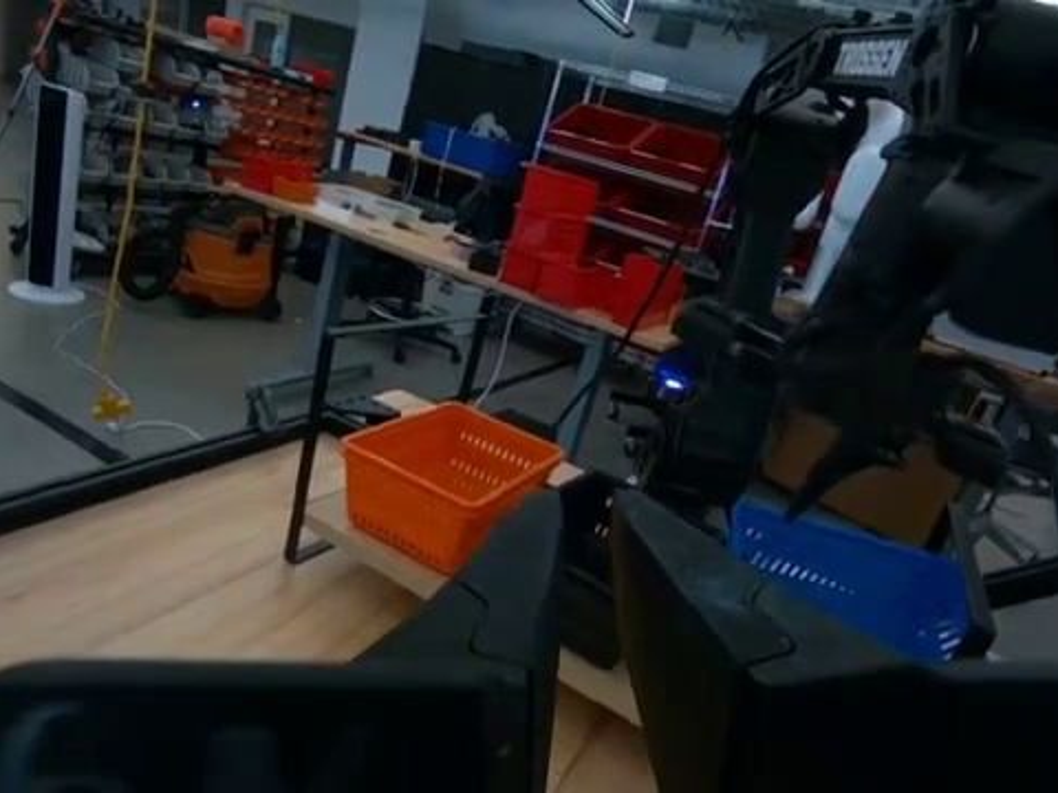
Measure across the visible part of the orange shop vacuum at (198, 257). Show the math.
True size ≈ 70.2 cm
Endpoints: (128, 253), (277, 262)
Apparent size = √((277 - 128)² + (262 - 253)²) = 149 px
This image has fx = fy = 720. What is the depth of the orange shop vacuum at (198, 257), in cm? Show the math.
Distance = focal length × true size / apparent size = 720 × 70.2 / 149 = 339.2 cm
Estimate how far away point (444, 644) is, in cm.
6.1
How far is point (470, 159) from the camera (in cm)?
446.8
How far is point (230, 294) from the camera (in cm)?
355.2
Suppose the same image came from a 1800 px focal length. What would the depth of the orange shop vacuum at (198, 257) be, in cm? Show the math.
Distance = focal length × true size / apparent size = 1800 × 70.2 / 149 = 848.1 cm
